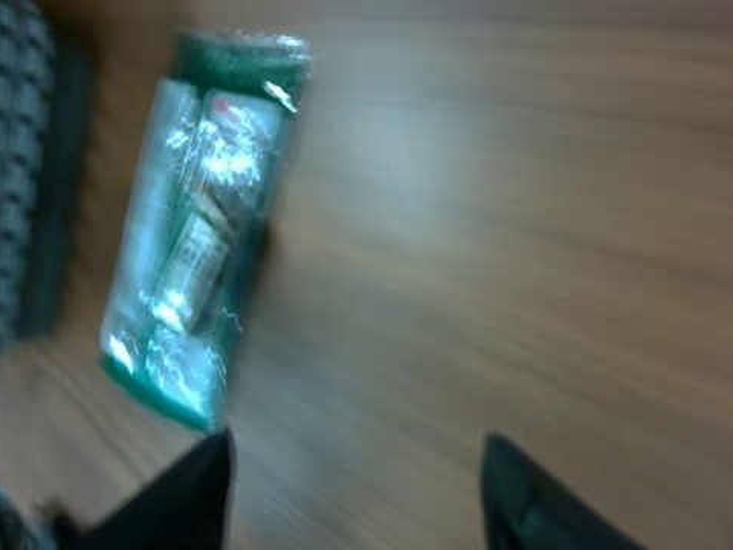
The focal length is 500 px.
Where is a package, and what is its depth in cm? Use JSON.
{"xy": [225, 106], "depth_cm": 35.4}
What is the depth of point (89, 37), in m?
0.474
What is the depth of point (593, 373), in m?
0.234
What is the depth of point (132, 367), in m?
0.413
